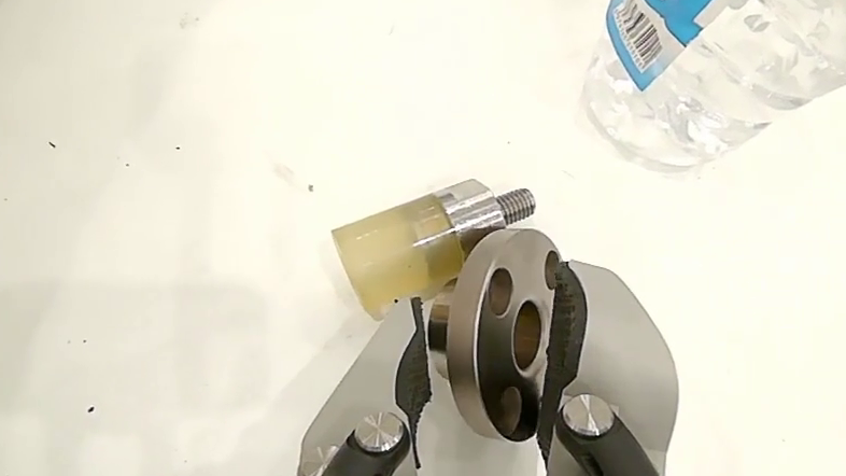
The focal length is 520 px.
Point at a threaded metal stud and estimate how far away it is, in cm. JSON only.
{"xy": [414, 241], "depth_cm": 14.5}
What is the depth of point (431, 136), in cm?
18.1
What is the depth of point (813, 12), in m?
0.117
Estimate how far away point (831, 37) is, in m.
0.119
